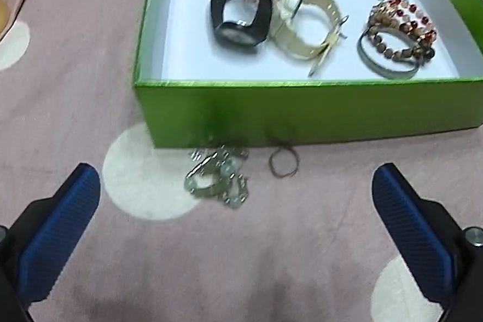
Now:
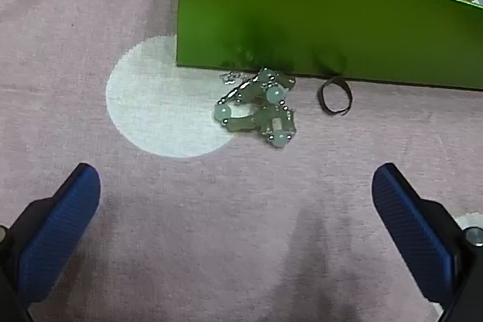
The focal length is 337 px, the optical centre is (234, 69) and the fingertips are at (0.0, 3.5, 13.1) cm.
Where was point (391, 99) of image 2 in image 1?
[340, 156]
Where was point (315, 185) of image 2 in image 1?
[266, 235]
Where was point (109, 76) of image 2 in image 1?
[104, 159]
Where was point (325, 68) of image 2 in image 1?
[275, 139]
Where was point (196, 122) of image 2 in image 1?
[171, 192]
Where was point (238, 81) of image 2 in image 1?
[203, 156]
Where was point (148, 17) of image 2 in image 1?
[131, 106]
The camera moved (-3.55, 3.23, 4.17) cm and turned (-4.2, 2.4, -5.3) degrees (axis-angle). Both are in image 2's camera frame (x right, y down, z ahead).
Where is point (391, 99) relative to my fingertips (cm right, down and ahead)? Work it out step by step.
In image 1: (340, 156)
Lens distortion: too large to triangulate
Depth ~ 18.5 cm
Right of the camera ~ 9.4 cm
Down from the camera ~ 1.8 cm
From the fingertips = (right, down, depth) - fingertips = (9.4, 1.8, 18.5) - (0.0, 3.5, 13.1) = (9.4, -1.7, 5.4) cm
Would the fingertips close on that exact spot? no
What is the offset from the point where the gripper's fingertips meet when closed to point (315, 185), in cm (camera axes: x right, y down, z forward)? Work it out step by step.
In image 1: (266, 235)
Lens distortion: large, but it mostly cancels out here
Corrected for the turn = (266, 235) rotated by (4.2, -2.4, 5.3) degrees = (237, 207)
Disparity in x = 237 - 315 = -78 px
Pixels from centre = 237 - 234 = 3 px
Depth = (focal length * move right - pixels from centre * move ahead) / disparity = (337 * (-3.55) - 3 * 4.17) / (-78) = (-1196.35 - 12.51) / (-78) = -1208.86 / (-78) = 15.5 cm
Right of the camera ~ 4.0 cm
Down from the camera ~ 5.7 cm
From the fingertips = (right, down, depth) - fingertips = (4.0, 5.7, 15.5) - (0.0, 3.5, 13.1) = (4.0, 2.2, 2.4) cm
Would the fingertips close on that exact spot? no
